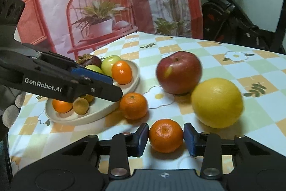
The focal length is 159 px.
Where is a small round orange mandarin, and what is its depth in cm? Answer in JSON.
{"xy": [166, 135], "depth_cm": 13.2}
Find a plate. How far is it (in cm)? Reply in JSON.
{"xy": [104, 111], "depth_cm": 21.1}
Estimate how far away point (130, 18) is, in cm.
90.1
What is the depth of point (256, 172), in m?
0.05
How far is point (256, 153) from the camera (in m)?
0.07
